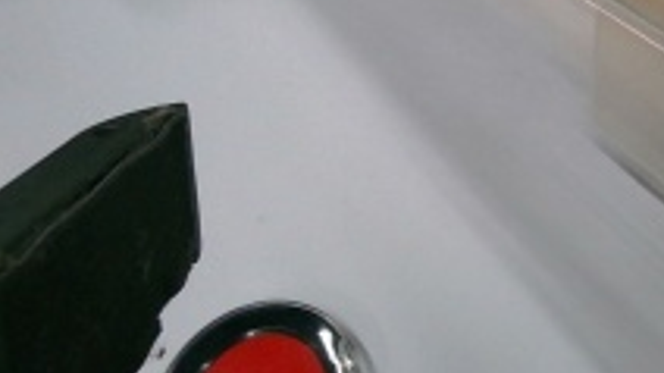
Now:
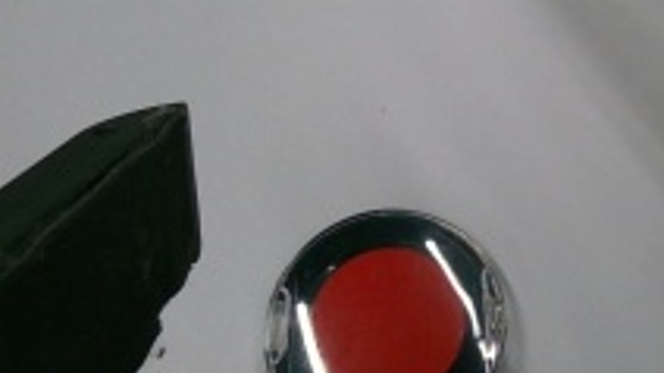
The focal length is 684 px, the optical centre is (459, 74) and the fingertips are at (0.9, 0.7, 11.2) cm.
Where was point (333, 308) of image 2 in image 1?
out of view
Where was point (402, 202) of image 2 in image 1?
[274, 293]
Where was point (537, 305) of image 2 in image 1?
[392, 369]
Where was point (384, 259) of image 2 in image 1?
[256, 345]
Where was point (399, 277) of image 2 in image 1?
[269, 359]
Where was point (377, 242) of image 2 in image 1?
[250, 332]
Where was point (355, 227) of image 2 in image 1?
[232, 321]
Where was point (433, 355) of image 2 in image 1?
out of view
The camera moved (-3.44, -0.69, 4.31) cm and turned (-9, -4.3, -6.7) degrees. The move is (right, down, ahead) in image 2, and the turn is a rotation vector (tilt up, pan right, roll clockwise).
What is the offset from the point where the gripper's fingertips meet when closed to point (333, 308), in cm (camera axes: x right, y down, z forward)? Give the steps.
Same point in image 1: out of view, so can't triangulate
Depth ~ 17.7 cm
Right of the camera = (x - centre x) * depth / focal length = (333 - 459) * 17.7 / 684 = -3.3 cm
Down from the camera = (y - centre y) * depth / focal length = (308 - 74) * 17.7 / 684 = 6.1 cm
Offset = (right, down, depth) - fingertips = (-3.3, 6.1, 17.7) - (0.9, 0.7, 11.2) = (-4.2, 5.4, 6.5) cm
Is that point where the fingertips would close? no
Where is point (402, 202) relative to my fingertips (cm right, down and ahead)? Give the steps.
Same point in image 1: (274, 293)
Lens distortion: small
Without the rotation = (274, 293) rotated by (9, 4.3, 6.7) degrees = (317, 158)
Disparity in x = 317 - 402 = -85 px
Pixels from centre = 317 - 459 = -142 px
Depth = (focal length * move right - pixels from centre * move ahead) / disparity = (684 * (-3.44) - (-142) * 4.31) / (-85) = (-2352.96 - (-612.02)) / (-85) = -1740.94 / (-85) = 20.5 cm
Right of the camera = (x - centre x) * depth / focal length = (402 - 459) * 20.5 / 684 = -1.7 cm
Down from the camera = (y - centre y) * depth / focal length = (202 - 74) * 20.5 / 684 = 3.8 cm
Offset = (right, down, depth) - fingertips = (-1.7, 3.8, 20.5) - (0.9, 0.7, 11.2) = (-2.6, 3.1, 9.3) cm
Is that point where the fingertips would close? no
